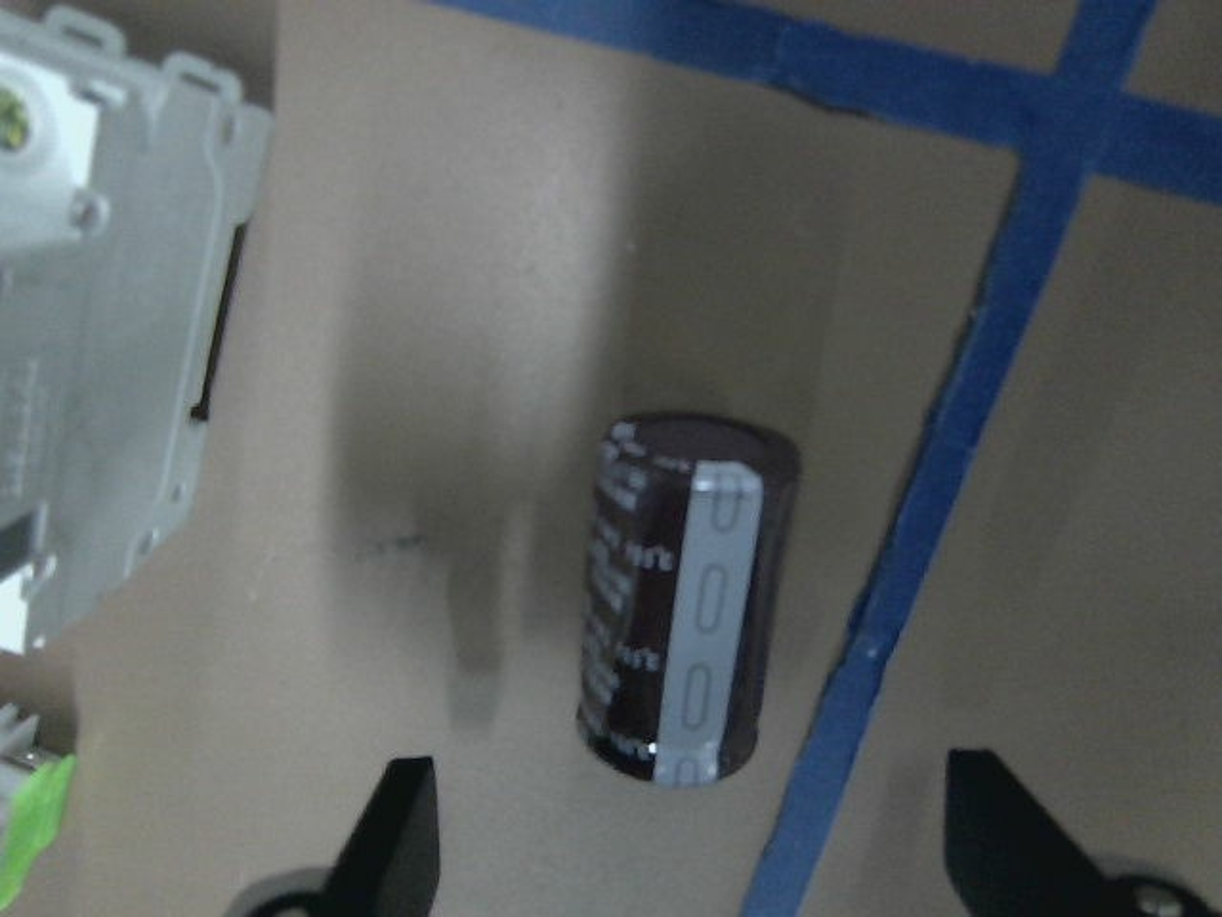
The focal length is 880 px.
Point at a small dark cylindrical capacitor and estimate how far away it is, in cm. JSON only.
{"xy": [694, 488], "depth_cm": 11.9}
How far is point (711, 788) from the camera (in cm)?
17.1
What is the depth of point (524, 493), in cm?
15.2
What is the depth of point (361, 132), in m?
0.133
